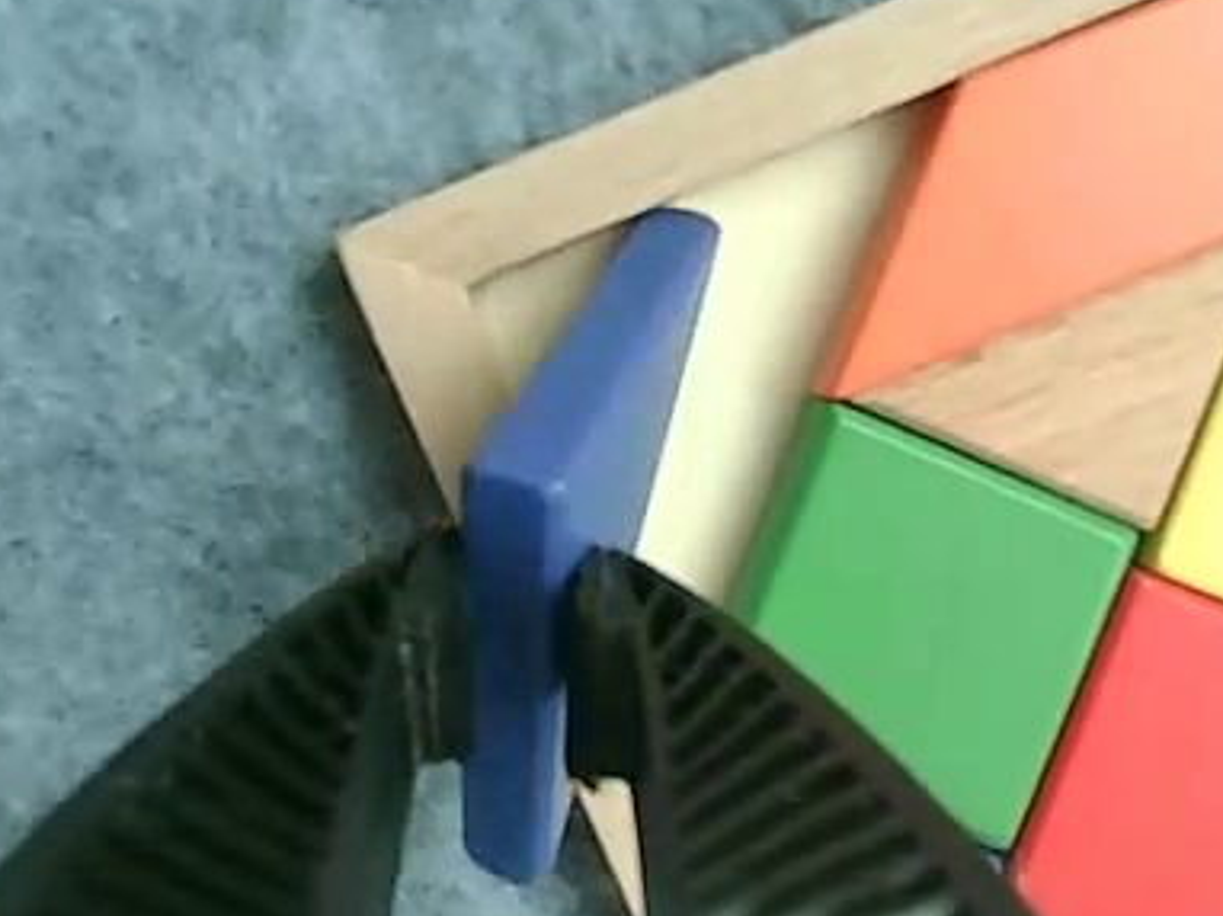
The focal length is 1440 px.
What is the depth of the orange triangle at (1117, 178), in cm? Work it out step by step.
Real size ≈ 2.6 cm
Opposite edges: (1061, 40), (1156, 274)
Size in pixels = √((1156 − 1061)² + (274 − 40)²) = 253 px
Distance from the camera = focal length × real size ÷ size in pixels = 1440 × 2.6 ÷ 253 = 14.8 cm
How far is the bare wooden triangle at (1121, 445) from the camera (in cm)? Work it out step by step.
Real size ≈ 2.4 cm
Opposite edges: (1066, 312), (1155, 525)
Size in pixels = √((1155 − 1066)² + (525 − 312)²) = 231 px
Distance from the camera = focal length × real size ÷ size in pixels = 1440 × 2.4 ÷ 231 = 15.0 cm
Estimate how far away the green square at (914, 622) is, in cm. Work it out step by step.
Real size ≈ 3.5 cm
Opposite edges: (752, 554), (1074, 690)
Size in pixels = √((1074 − 752)² + (690 − 554)²) = 350 px
Distance from the camera = focal length × real size ÷ size in pixels = 1440 × 3.5 ÷ 350 = 14.4 cm
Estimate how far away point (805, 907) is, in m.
0.09
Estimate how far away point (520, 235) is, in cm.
13.9
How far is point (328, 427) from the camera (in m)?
0.15
